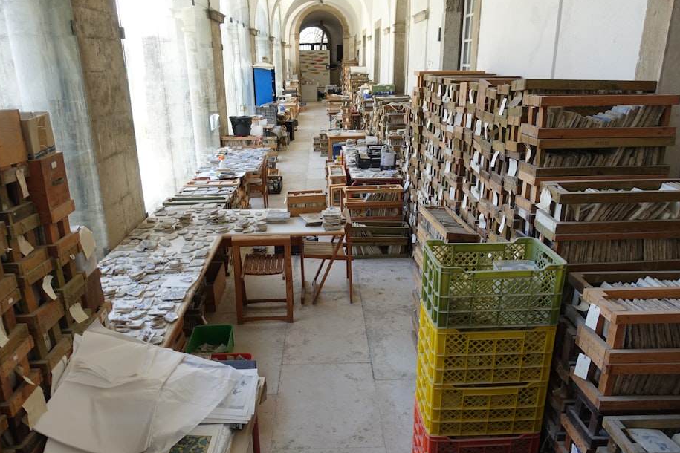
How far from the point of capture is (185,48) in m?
10.1

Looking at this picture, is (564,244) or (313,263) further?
(313,263)

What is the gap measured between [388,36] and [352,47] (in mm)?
19450

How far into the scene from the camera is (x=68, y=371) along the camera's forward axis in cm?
263

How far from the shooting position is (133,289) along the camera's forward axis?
451 cm

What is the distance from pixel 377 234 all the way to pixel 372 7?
1660cm

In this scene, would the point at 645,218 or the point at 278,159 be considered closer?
the point at 645,218

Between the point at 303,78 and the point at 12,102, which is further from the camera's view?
the point at 303,78

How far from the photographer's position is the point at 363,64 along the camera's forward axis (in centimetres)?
2754

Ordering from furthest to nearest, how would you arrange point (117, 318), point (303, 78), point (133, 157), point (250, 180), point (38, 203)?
point (303, 78) → point (250, 180) → point (133, 157) → point (117, 318) → point (38, 203)

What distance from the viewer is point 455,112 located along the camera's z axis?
5.21 metres

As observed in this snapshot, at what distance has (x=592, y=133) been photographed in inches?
125

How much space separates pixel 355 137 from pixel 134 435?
11397 millimetres

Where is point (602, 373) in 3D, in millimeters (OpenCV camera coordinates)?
(1297, 730, 2397)

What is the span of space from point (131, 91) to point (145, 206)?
172 centimetres

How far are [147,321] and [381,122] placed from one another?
8.15 meters

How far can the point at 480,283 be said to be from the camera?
2.75m

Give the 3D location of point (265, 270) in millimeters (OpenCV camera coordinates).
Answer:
(-927, 551, 5946)

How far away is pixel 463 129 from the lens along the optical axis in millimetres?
4911

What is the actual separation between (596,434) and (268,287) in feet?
16.3

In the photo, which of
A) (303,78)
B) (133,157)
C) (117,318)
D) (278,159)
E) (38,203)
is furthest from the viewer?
(303,78)

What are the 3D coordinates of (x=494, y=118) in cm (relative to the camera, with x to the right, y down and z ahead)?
(127, -89, 399)

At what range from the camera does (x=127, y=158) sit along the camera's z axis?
242 inches
